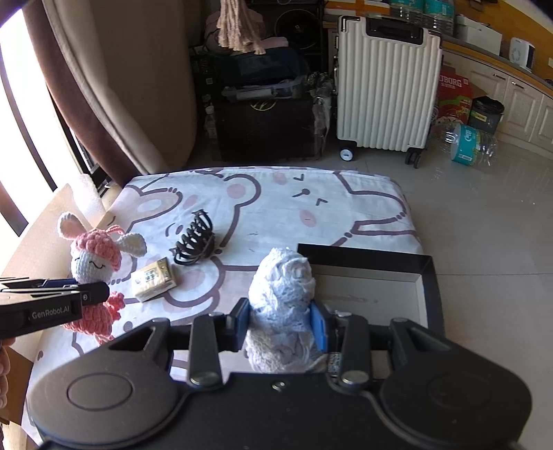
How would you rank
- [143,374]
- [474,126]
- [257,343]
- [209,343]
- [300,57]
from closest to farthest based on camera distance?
[143,374] < [209,343] < [257,343] < [300,57] < [474,126]

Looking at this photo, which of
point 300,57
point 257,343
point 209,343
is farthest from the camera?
point 300,57

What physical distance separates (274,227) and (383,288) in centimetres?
22.1

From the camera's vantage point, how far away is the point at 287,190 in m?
0.542

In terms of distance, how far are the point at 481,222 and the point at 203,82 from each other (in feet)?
4.153

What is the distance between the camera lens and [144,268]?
1.308 ft

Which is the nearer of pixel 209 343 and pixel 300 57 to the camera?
pixel 209 343

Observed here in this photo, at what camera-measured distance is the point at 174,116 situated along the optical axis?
2.478 ft

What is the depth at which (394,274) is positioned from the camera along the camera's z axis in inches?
14.51

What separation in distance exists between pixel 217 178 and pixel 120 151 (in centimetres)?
28.6

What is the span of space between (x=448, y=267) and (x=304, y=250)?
0.481 meters

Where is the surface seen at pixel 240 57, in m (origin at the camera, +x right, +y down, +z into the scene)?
(-0.148, -0.646, 0.739)

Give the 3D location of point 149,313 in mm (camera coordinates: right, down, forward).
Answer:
(-215, 118, 369)

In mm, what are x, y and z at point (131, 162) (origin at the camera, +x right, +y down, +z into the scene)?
(-416, -214, 603)

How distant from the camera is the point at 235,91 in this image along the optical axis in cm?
78.8

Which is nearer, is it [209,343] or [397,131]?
[209,343]

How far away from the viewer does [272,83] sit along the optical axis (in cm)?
78.3

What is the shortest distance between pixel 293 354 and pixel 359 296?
0.265m

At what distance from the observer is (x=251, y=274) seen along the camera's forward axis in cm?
40.9

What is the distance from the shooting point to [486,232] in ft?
2.130

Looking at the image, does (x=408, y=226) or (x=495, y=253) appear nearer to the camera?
(x=408, y=226)

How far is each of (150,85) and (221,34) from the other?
37.2 cm

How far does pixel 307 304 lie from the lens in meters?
0.130
